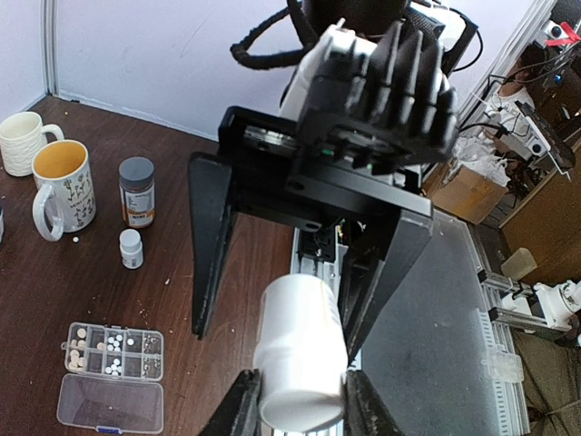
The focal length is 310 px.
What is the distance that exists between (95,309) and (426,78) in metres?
0.441

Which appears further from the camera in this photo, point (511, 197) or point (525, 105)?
point (511, 197)

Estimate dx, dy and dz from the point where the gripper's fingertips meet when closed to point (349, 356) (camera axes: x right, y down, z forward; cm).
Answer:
(2.3, 0.7, 4.0)

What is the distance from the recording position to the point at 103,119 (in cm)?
57.1

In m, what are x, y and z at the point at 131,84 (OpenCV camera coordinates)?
(-0.411, -0.348, 0.617)

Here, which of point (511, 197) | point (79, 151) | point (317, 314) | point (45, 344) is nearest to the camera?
point (317, 314)

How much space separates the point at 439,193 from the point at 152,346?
2.522 ft

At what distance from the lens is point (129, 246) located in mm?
364

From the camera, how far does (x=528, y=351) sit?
64.7cm

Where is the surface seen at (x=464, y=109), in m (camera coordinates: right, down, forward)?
(0.376, -0.268, 0.592)

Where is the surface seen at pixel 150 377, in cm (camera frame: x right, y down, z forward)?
(-18.4, 18.6, 31.7)

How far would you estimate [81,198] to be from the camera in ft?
1.183

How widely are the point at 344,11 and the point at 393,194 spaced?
0.095 metres

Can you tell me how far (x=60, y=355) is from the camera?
0.283m

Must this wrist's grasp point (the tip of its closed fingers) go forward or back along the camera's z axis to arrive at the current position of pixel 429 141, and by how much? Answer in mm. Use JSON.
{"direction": "back", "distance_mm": 28}

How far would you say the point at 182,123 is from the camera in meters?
0.698

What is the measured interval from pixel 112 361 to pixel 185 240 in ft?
0.737

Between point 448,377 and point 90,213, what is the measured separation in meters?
0.677

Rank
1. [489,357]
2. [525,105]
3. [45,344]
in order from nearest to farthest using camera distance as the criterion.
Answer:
1. [45,344]
2. [525,105]
3. [489,357]

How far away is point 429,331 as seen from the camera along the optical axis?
52.6cm

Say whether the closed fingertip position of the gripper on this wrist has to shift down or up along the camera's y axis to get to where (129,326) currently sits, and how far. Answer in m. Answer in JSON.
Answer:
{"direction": "down", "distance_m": 0.079}

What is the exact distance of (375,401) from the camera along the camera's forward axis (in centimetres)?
7.2

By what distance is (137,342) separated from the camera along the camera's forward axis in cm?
34.0

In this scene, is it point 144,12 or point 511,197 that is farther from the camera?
point 511,197

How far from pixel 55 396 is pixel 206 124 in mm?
643

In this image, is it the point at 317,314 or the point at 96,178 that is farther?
the point at 96,178

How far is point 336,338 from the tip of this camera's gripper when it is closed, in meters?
0.020
